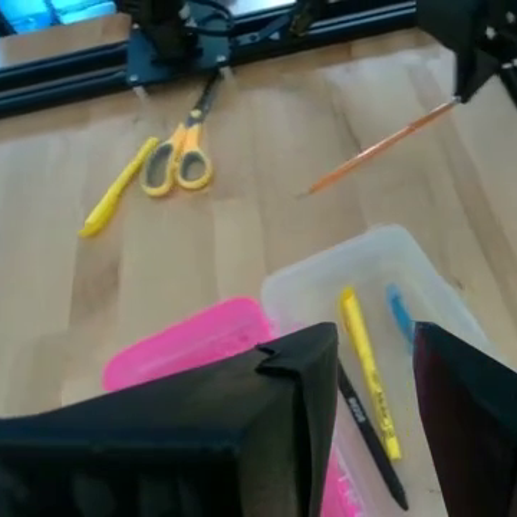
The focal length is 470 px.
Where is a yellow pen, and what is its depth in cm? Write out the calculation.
Pixel: (368, 369)
Opposite edges: (343, 287), (394, 460)
Size in the image = √((394 - 343)² + (460 - 287)²) = 180 px
Actual size ≈ 13.7 cm
Depth = focal length · actual size / size in the image = 470 · 13.7 / 180 = 35.8 cm
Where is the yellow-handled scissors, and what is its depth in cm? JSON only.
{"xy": [180, 150], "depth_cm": 49.9}
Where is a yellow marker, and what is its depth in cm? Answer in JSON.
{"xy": [117, 187], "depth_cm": 48.2}
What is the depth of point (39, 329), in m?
0.42
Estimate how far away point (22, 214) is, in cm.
49.4
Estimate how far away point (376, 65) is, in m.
0.55
